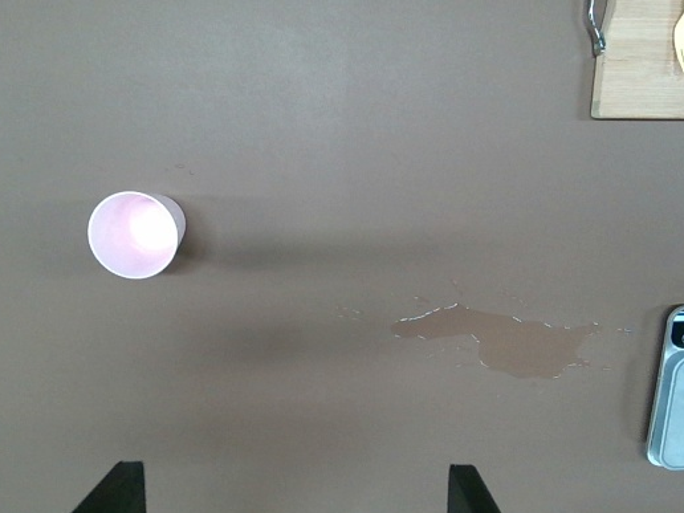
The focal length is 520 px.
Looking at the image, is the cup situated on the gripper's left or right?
left
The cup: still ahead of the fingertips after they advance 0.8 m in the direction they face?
no
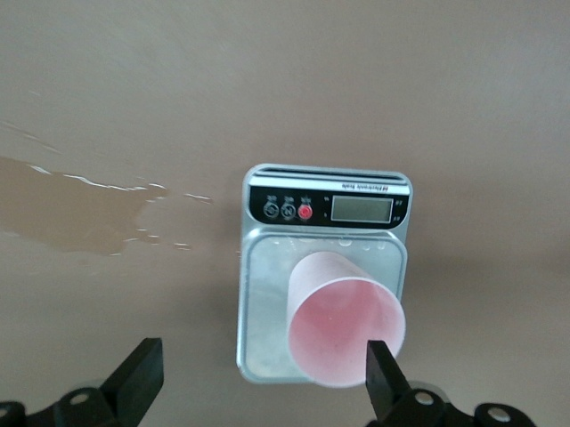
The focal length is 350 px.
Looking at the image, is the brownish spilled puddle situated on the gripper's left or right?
left
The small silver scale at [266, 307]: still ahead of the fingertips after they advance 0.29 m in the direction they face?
no
